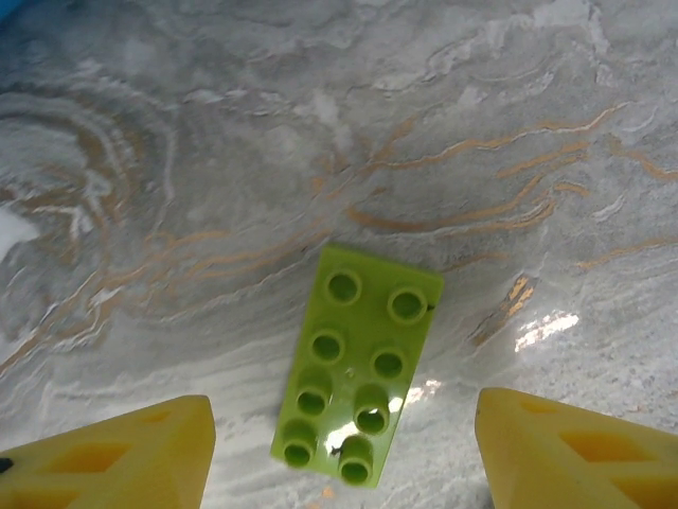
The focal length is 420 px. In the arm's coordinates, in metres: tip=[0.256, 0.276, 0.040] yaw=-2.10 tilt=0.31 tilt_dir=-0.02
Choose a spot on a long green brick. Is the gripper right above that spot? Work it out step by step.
Long green brick: pixel (355, 365)
Where the gripper would land: (354, 379)
Gap right in the image ≈ 0.000 m
Gap up in the image ≈ 0.004 m
Image right, in the arm's axes = (cos(yaw), sin(yaw)) = (cos(-2.10), sin(-2.10)) = (-0.505, -0.863)
Image up, in the arm's axes = (-sin(yaw), cos(yaw)) = (0.863, -0.505)
Move = gap right · image right + gap up · image up = 0.000 · (-0.505, -0.863) + 0.004 · (0.863, -0.505) = (0.003, -0.002) m
Goal = tip + move = (0.256, 0.276) + (0.003, -0.002) = (0.259, 0.274) m
Distance to move = √(0.003² + (-0.002)²) = 0.004 m
Lined up (within 0.02 m)? 0.004 < 0.02, so yes
